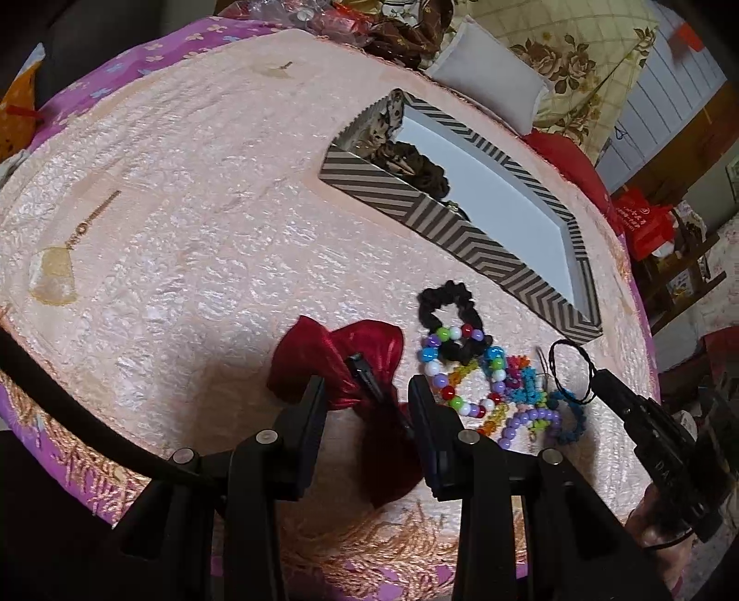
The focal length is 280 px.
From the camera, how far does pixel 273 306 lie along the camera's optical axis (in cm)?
15.6

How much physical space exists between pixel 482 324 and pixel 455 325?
31 millimetres

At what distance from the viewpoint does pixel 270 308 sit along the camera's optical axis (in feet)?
0.51

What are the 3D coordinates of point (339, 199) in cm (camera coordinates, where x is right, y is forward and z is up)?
(-2.4, 21.0, 8.6)

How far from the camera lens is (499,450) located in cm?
6.9

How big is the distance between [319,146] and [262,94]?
13.2 centimetres

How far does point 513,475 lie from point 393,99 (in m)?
0.30

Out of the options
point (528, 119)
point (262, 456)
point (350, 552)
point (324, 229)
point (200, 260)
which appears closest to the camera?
point (262, 456)

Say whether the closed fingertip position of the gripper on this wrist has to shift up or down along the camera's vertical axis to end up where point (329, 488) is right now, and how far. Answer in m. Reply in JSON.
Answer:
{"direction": "down", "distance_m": 0.057}

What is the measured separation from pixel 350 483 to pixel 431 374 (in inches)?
3.15

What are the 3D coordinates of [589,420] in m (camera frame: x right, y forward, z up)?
(0.242, 0.227, -0.122)

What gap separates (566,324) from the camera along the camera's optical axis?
0.24 metres

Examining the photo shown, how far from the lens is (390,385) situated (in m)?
0.15

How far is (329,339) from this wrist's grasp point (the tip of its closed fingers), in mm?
34

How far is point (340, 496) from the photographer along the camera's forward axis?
0.408 ft

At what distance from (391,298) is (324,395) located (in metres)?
0.10

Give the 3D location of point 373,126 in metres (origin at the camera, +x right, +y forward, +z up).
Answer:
(0.004, 0.237, 0.180)

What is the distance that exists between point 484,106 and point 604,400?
2.988 ft

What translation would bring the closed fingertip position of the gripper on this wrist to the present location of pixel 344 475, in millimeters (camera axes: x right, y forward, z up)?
(-13, 0, -51)

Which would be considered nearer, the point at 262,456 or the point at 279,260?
the point at 262,456

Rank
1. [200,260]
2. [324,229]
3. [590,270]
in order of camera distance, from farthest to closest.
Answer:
[590,270], [324,229], [200,260]

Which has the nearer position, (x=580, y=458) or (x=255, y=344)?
(x=255, y=344)

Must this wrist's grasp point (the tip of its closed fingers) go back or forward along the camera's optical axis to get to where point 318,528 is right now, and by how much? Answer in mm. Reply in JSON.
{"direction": "back", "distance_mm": 18}

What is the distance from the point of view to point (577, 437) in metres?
0.21

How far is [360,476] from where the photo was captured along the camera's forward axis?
133mm

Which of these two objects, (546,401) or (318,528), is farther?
(546,401)

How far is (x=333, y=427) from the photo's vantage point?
0.458ft
